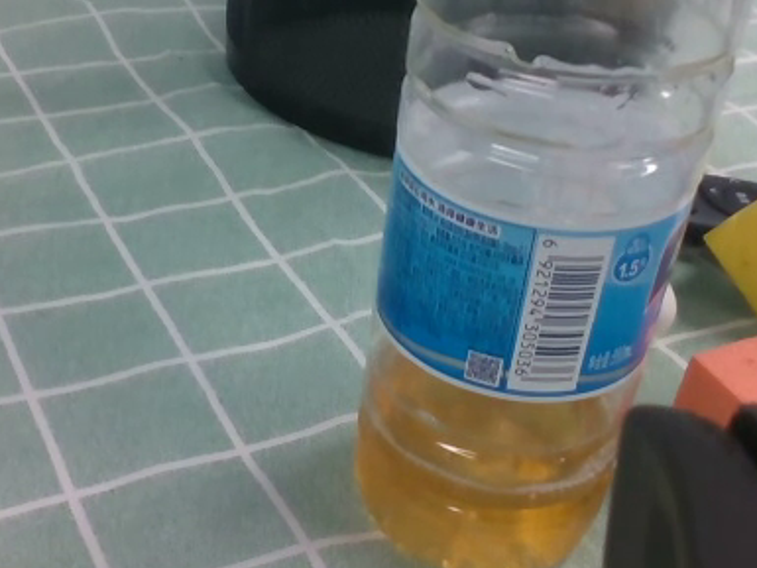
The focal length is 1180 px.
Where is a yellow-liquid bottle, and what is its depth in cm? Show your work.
Location: (561, 150)
Edge pixels: (398, 118), (698, 184)
Apparent size = sqrt((698 - 398)**2 + (184 - 118)**2) = 307 px
Actual size ~ 6.0 cm
Distance = focal length * actual size / apparent size = 1180 * 6.0 / 307 = 23.1 cm
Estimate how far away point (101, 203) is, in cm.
41.9
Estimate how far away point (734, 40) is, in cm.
21.9
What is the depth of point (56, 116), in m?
0.470
